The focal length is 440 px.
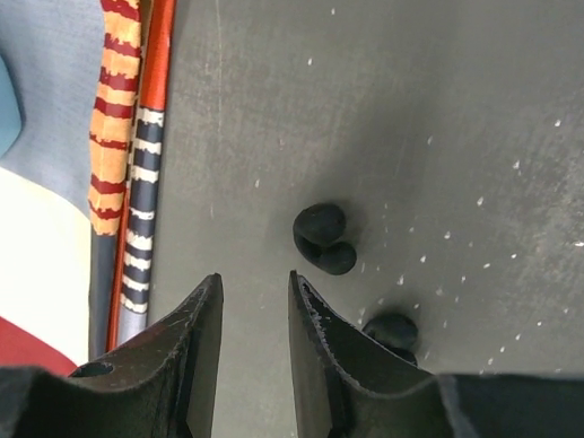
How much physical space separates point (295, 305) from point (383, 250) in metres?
0.055

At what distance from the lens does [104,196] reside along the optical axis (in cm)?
17.5

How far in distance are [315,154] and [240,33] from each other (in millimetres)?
49

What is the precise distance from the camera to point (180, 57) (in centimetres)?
16.2

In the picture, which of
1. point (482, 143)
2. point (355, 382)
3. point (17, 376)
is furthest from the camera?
point (482, 143)

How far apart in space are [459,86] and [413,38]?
2.0cm

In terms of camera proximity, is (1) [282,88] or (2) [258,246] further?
(2) [258,246]

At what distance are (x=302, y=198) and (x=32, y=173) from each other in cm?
13.4

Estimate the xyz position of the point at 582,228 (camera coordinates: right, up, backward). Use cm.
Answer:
(8.7, -0.3, -13.7)

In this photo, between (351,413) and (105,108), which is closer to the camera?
(351,413)

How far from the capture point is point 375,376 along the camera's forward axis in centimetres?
7.1

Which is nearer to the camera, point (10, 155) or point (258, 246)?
point (258, 246)

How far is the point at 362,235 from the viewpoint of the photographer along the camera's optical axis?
0.161m

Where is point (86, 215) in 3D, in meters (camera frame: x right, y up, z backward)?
(-0.094, 0.002, -0.196)

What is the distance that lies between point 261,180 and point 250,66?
41mm

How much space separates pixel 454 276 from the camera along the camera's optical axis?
155mm

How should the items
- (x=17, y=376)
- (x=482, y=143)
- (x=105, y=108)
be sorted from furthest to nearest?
(x=105, y=108) > (x=482, y=143) > (x=17, y=376)

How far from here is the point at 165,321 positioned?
3.94 inches

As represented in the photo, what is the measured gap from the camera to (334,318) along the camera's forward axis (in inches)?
4.10

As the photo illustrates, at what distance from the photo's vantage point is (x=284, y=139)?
0.160 metres

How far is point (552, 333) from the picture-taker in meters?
0.150

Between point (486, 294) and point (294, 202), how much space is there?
7.4 cm

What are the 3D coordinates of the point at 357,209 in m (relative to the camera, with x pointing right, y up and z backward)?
(0.023, 0.003, -0.159)
